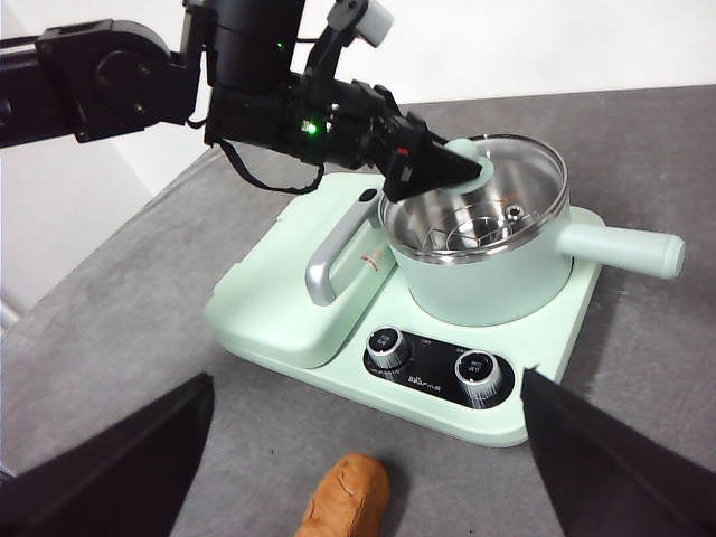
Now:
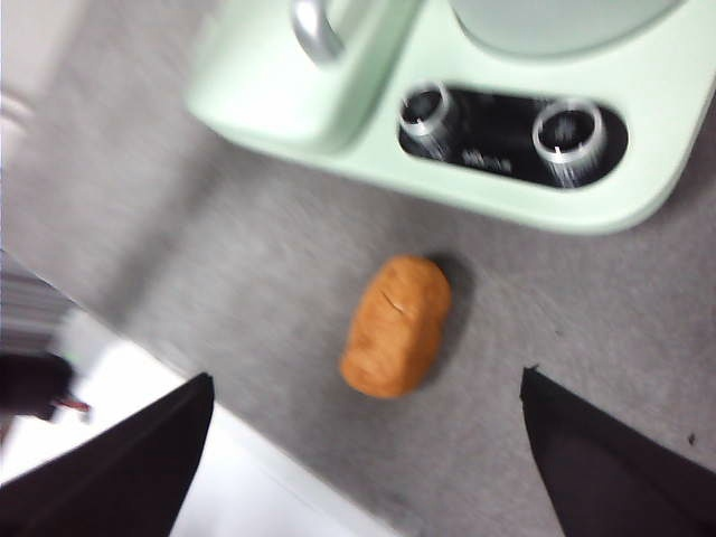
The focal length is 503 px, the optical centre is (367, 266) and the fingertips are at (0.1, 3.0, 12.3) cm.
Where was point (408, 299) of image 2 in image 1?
[357, 484]
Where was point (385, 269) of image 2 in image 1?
[340, 460]
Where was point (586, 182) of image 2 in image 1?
[489, 406]
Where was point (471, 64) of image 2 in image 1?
[418, 319]
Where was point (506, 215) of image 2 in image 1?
[433, 423]
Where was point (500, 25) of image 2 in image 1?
[439, 298]
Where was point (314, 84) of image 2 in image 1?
[310, 317]
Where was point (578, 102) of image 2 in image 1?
[484, 351]
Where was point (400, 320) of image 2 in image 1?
[349, 501]
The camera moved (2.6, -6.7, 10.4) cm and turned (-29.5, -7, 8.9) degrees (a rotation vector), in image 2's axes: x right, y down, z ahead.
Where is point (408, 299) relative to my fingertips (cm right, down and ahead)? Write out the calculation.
Same point in image 1: (357, 484)
Lens distortion: small
With the camera's turn undone = (357, 484) rotated by (29.5, 7, -8.9) degrees = (430, 208)
Shift in y = 208 - 299 = -91 px
Pixels from centre = 208 - 266 = -58 px
Depth = (focal length × move down - pixels from centre × move ahead) / shift = (503 × (-6.7) - (-58) × 10.4) / (-91) = (-3370.1 - (-603.2)) / (-91) = -2766.9 / (-91) = 30.4 cm
Right of the camera = (x - centre x) × depth / focal length = (408 - 367) × 30.4 / 503 = 2.5 cm
Down from the camera = (y - centre y) × depth / focal length = (299 - 266) × 30.4 / 503 = 2.0 cm
Offset = (right, down, depth) - fingertips = (2.5, 2.0, 30.4) - (0.1, 3.0, 12.3) = (2.4, -1.0, 18.1) cm
Between the fingers? no
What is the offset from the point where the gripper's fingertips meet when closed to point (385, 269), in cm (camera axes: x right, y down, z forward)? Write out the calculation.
Same point in image 1: (340, 460)
Lens distortion: small
With the camera's turn undone = (340, 460) rotated by (29.5, 7, -8.9) degrees = (411, 189)
Shift in y = 189 - 269 = -80 px
Pixels from centre = 189 - 266 = -77 px
Depth = (focal length × move down - pixels from centre × move ahead) / shift = (503 × (-6.7) - (-77) × 10.4) / (-80) = (-3370.1 - (-800.8)) / (-80) = -2569.3 / (-80) = 32.1 cm
Right of the camera = (x - centre x) × depth / focal length = (385 - 367) × 32.1 / 503 = 1.1 cm
Down from the camera = (y - centre y) × depth / focal length = (269 - 266) × 32.1 / 503 = 0.2 cm
Offset = (right, down, depth) - fingertips = (1.1, 0.2, 32.1) - (0.1, 3.0, 12.3) = (1.0, -2.8, 19.8) cm
Between the fingers? no
